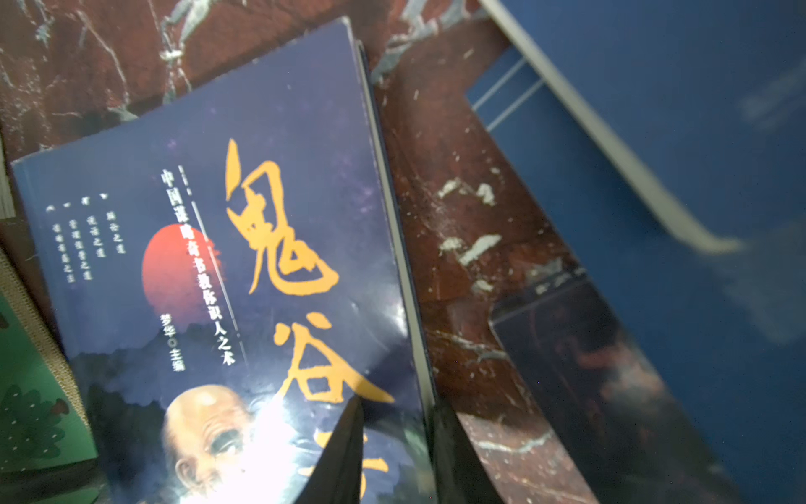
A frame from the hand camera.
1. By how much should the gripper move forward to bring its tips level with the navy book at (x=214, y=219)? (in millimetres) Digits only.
20
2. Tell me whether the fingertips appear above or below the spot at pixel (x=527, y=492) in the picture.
above
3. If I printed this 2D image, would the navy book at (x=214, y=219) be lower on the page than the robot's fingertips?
no
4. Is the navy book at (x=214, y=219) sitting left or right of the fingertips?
left
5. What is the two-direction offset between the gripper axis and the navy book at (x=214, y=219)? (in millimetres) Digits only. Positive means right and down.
(-58, -56)
